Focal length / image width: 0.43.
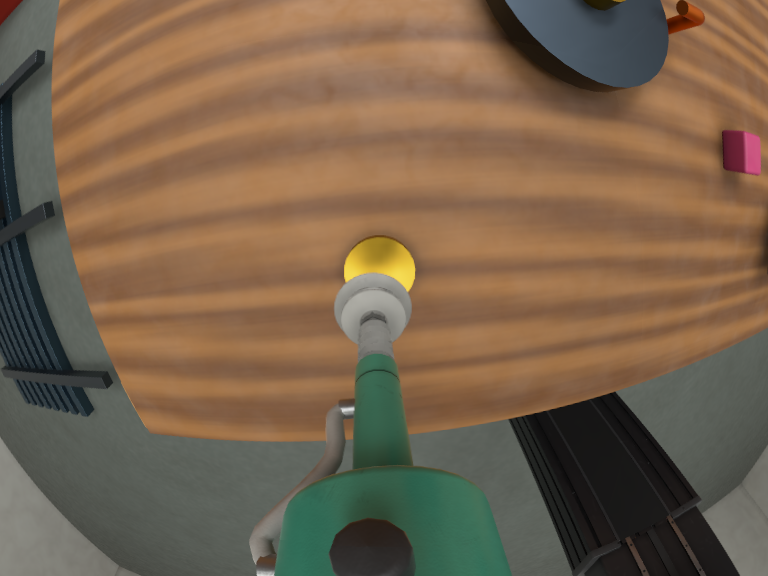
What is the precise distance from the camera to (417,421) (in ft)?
1.070

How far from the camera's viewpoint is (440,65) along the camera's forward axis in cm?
21.0

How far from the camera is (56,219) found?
0.980 meters

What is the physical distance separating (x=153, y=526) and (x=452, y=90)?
3.558m

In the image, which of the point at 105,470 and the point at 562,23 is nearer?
the point at 562,23

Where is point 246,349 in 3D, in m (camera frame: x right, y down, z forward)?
(-0.131, 0.059, 0.293)

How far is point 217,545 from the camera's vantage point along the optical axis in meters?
1.908

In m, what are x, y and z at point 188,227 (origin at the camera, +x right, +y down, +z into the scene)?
(-0.171, -0.053, 0.250)

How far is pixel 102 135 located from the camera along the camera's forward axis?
0.698ft

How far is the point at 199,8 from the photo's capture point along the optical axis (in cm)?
18.0

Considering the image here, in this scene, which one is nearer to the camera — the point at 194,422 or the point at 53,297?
the point at 194,422

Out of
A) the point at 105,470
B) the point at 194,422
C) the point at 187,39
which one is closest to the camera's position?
the point at 187,39

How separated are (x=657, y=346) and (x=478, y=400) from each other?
246 mm

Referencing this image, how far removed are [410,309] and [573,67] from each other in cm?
21.2

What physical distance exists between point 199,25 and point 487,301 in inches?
13.94

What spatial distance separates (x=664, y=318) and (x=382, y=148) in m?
0.369

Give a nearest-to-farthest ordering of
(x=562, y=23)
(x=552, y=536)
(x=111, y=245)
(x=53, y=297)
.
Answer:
(x=562, y=23)
(x=111, y=245)
(x=53, y=297)
(x=552, y=536)

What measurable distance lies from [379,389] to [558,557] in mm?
3744

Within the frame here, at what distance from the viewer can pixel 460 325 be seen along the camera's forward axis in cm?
28.7

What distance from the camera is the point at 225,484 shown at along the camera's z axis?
1.544 m

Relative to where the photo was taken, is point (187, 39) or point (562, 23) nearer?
point (562, 23)

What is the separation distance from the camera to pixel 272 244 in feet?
0.847

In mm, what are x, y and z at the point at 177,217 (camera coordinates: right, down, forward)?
(-182, -62, 247)
